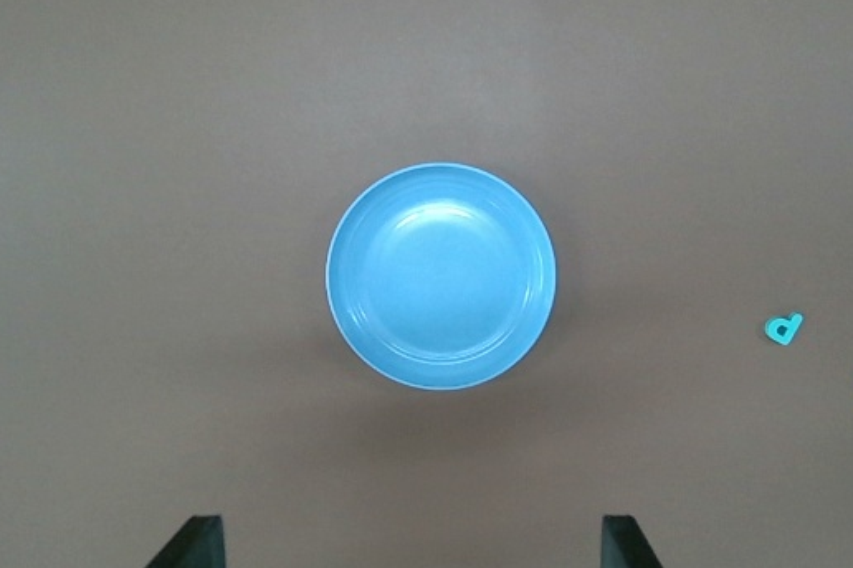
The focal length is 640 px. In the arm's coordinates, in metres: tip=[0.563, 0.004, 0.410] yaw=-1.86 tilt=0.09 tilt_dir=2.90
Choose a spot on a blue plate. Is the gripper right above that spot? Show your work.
Blue plate: at (440, 273)
Spot straight below the gripper: (441, 275)
Offset right in the image ≈ -0.001 m
Offset up in the image ≈ 0.002 m
Image right, in the arm's axes = (cos(yaw), sin(yaw)) = (cos(-1.86), sin(-1.86)) = (-0.285, -0.958)
Image up, in the arm's axes = (-sin(yaw), cos(yaw)) = (0.958, -0.285)
Move = offset right × image right + offset up × image up = -0.001 × (-0.285, -0.958) + 0.002 × (0.958, -0.285) = (0.002, 0.000) m
Target = tip + move = (0.563, 0.004) + (0.002, 0.000) = (0.565, 0.004) m
Distance to move = √(0.002² + 0.000²) = 0.002 m
Lined up (within 0.02 m)? 0.002 < 0.02, so yes
